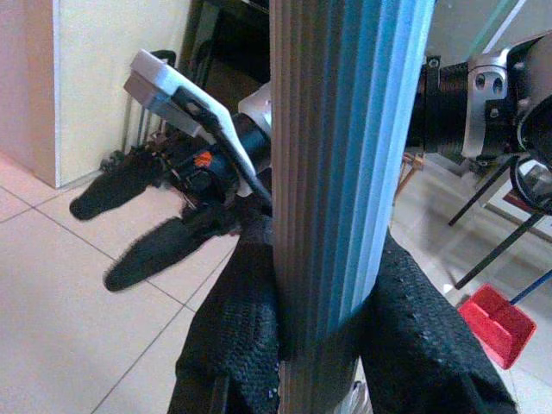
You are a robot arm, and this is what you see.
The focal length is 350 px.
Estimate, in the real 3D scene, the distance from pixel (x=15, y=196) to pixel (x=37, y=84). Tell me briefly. roughly 0.307 m
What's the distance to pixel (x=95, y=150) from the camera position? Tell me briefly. 1.046 m.
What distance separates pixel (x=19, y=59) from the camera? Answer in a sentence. The camera is 0.864 m from pixel (x=19, y=59).
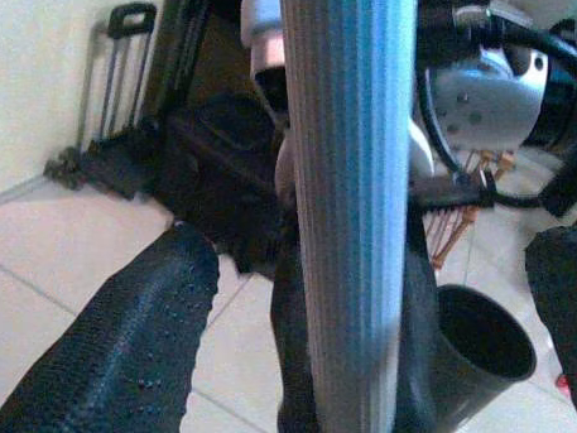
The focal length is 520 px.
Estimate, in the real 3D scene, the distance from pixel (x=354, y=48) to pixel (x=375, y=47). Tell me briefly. roughly 0.003 m
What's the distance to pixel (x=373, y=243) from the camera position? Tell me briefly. 0.080 m.
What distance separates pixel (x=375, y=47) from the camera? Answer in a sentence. The camera is 0.074 m from pixel (x=375, y=47).
